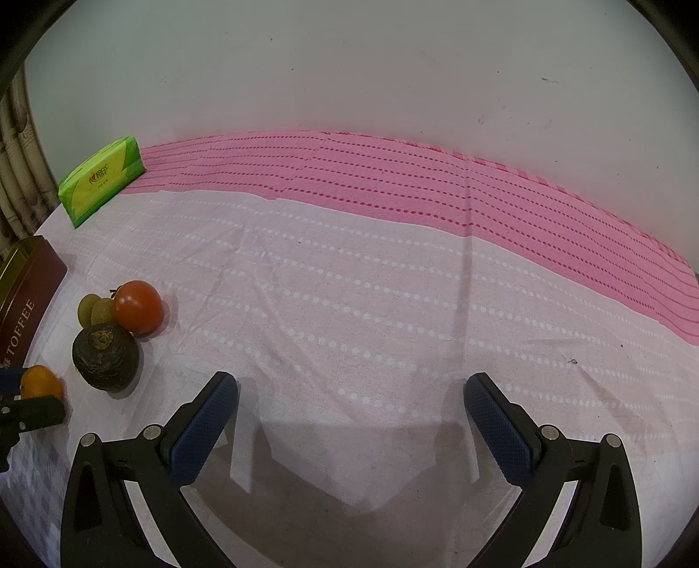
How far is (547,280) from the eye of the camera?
0.149 metres

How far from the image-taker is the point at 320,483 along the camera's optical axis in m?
0.087

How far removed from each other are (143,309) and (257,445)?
0.310 feet

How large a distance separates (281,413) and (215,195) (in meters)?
0.196

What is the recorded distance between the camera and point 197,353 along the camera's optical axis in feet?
0.395

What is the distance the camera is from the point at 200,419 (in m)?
0.072

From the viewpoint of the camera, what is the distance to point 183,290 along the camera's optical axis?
0.474 ft

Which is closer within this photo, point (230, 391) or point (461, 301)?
point (230, 391)

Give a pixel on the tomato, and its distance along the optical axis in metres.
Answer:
(137, 306), 0.112 metres

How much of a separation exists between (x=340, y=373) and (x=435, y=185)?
17.7 cm

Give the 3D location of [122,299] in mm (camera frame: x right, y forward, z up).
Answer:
(-127, 109, -2)

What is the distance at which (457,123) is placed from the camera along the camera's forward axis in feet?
0.754

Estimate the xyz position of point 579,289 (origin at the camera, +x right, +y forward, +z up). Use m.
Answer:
(0.167, 0.145, 0.005)

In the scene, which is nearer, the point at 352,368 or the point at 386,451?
the point at 386,451

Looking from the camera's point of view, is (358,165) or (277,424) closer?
(277,424)

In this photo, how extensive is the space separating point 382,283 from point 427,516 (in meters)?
0.119

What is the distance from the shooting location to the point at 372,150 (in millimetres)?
246

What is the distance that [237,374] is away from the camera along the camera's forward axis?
115mm
